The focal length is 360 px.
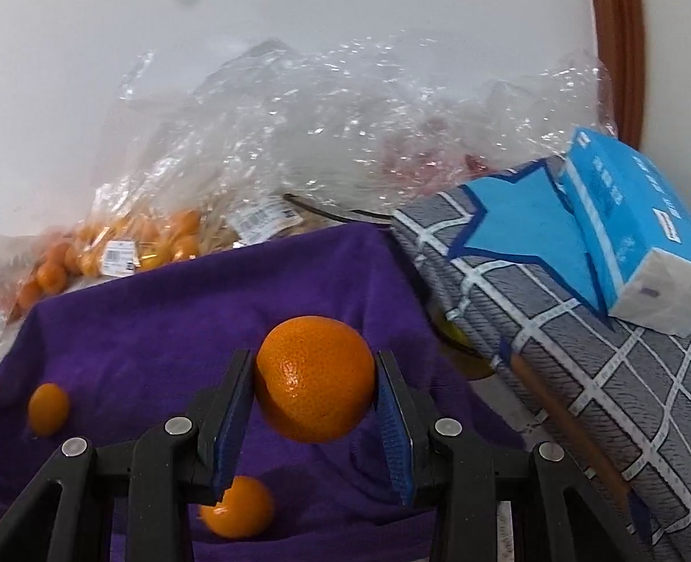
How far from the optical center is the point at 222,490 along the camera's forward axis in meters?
0.067

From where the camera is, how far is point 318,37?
0.993ft

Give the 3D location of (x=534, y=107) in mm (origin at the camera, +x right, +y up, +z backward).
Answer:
(225, 196, -334)

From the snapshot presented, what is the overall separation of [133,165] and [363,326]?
32.2 cm

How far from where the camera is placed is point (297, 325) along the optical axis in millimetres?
111

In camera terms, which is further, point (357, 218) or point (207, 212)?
point (207, 212)

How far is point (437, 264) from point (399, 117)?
19.0cm

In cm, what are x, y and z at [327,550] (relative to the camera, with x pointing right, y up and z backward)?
(-0.4, -10.1, -10.5)

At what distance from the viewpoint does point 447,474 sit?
69 millimetres

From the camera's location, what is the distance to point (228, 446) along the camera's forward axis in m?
0.075

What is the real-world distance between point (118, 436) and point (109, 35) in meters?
0.392

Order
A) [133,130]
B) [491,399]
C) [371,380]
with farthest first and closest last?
[133,130]
[491,399]
[371,380]

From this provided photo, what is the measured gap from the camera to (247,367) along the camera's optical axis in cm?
10.3

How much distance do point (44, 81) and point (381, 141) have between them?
41.1 centimetres

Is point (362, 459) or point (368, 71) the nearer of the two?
point (362, 459)

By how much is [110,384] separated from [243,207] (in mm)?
187

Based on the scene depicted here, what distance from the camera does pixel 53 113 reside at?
28.3 centimetres

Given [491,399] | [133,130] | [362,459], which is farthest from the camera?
[133,130]

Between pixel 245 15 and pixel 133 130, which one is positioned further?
pixel 133 130

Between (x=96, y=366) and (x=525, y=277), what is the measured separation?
30.8 centimetres

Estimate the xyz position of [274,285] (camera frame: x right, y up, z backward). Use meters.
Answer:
(-0.053, -0.003, -0.260)

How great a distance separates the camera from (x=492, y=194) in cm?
23.9

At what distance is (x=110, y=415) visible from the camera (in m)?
0.190
